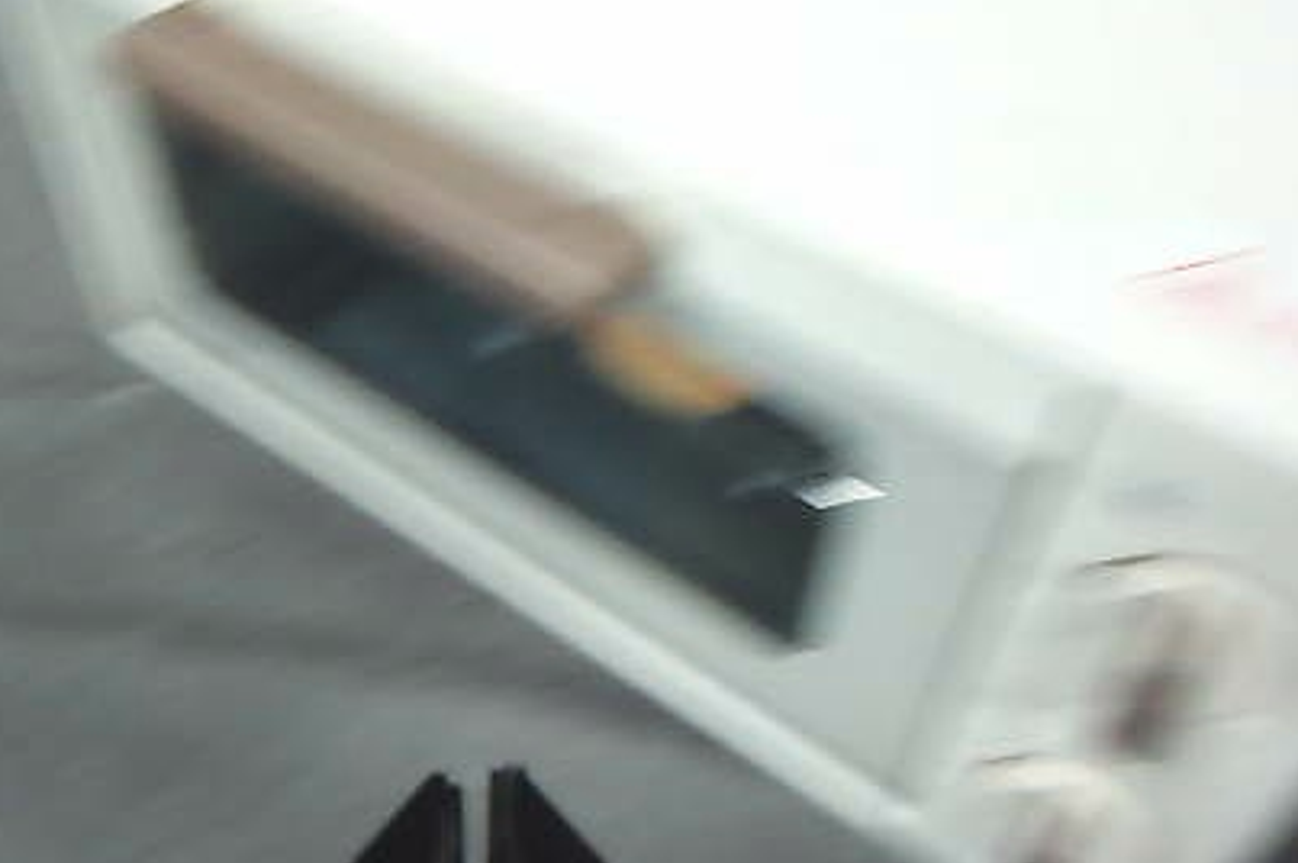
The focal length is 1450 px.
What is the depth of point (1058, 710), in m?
0.29
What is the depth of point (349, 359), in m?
0.42
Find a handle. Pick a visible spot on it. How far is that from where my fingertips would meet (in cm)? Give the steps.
Where the fingertips would meet: pixel (478, 820), depth ≈ 12.3 cm
Handle: pixel (545, 249), depth ≈ 27.3 cm
Forward = object depth - fingertip depth = 27.3 - 12.3 = 15.0 cm
Right of the fingertips ≈ 1.4 cm
Down from the fingertips ≈ -7.2 cm
Total distance = sqrt(forward^2 + right^2 + down^2) = sqrt(15.0^2 + 1.4^2 + (-7.2)^2) = 16.7 cm
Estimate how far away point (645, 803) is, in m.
0.41
